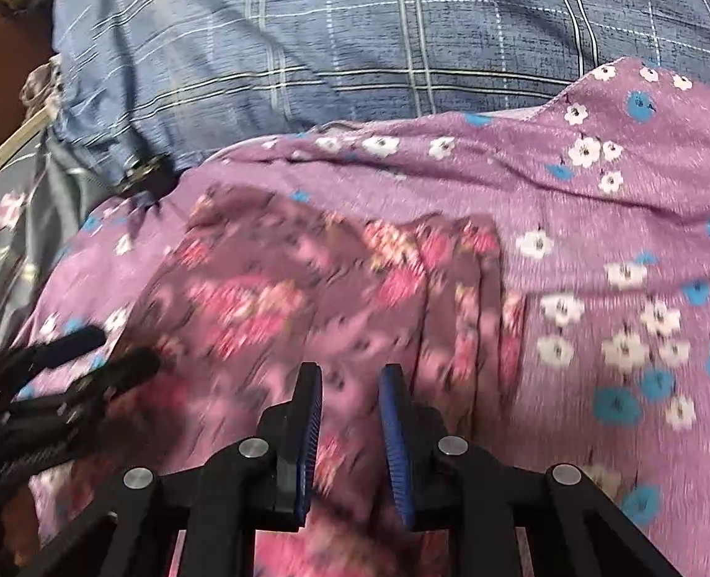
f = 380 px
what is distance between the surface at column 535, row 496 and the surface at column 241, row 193 approx. 0.228 metres
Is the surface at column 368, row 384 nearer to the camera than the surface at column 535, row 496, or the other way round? the surface at column 535, row 496
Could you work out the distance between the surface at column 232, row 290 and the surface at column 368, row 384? approx. 0.096 metres
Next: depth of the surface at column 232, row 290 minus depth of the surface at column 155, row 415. approx. 0.034 metres
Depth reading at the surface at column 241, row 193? approx. 0.235 metres
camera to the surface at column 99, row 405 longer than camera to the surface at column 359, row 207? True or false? false
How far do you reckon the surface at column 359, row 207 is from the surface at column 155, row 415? approx. 0.187 metres
